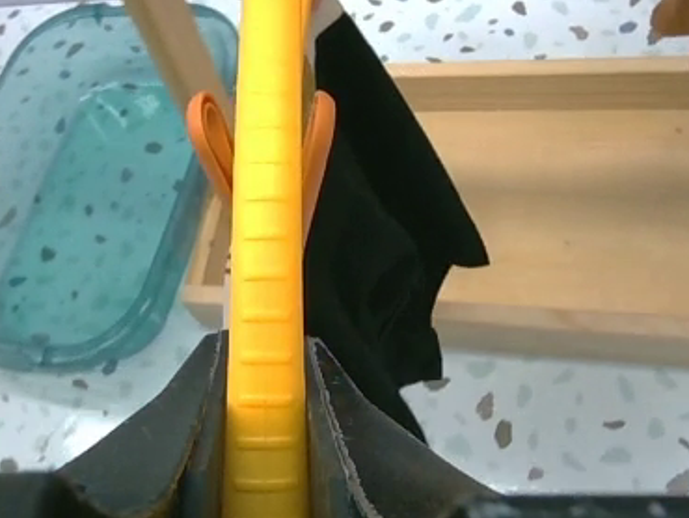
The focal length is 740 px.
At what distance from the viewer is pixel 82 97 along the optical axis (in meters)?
0.774

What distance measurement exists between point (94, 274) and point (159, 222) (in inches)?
3.07

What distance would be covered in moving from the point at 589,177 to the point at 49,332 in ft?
1.597

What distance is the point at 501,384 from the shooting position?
557mm

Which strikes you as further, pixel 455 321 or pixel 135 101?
pixel 135 101

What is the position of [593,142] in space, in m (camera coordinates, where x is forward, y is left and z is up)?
(0.629, -0.205, 0.097)

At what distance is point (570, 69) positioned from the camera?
2.008 feet

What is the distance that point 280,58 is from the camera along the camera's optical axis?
0.121 m

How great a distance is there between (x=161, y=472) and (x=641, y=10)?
721 millimetres

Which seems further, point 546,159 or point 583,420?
point 546,159

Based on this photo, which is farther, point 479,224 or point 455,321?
point 479,224

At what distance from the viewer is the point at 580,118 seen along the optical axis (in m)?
0.642

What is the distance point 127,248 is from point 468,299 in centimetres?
31.5

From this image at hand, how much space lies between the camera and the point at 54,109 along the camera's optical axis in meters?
0.775

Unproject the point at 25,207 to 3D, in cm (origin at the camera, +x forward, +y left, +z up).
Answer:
(71.8, 32.5, 5.2)

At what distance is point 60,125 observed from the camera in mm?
761

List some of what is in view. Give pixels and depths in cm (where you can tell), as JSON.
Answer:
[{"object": "black cloth", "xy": [380, 226]}, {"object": "orange clip", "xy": [207, 138]}, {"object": "ribbed bar", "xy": [269, 179], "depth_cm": 11.3}]

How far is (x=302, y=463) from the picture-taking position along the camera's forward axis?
10.3 centimetres
